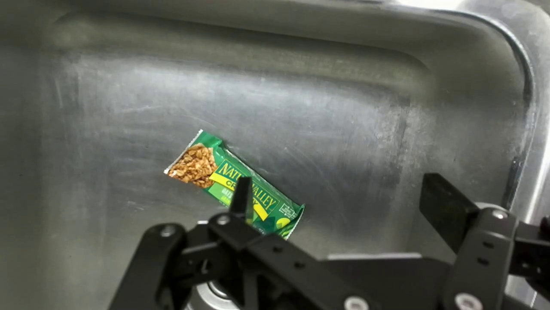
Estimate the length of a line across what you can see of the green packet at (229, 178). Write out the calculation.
Real span ≈ 12.9 cm
Opposite edges: (184, 150), (298, 221)
Span in the image = √((298 − 184)² + (221 − 150)²) = 134 px
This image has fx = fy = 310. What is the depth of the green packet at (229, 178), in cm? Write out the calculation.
Distance from the camera = focal length × real span / span in the image = 310 × 12.9 / 134 = 29.8 cm
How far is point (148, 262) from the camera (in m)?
0.091
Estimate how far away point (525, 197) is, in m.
0.183
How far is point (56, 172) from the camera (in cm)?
30.4
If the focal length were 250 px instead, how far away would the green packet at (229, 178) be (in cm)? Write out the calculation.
Distance from the camera = focal length × real span / span in the image = 250 × 12.9 / 134 = 24.1 cm
